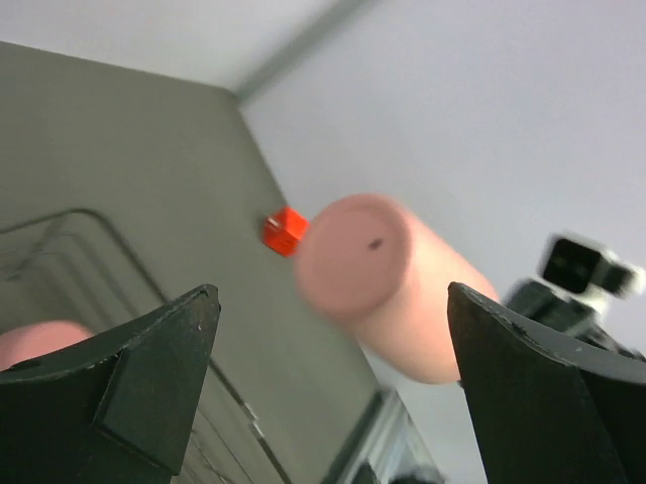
To push the dish rack seen at column 68, row 266 out of the shot without it ever being centred, should the camera turn left or right?
(a) left (b) right

b

Of the right or left border of the picture, which does the dish rack seen at column 68, row 266 sit away from?
(a) right (b) left

a

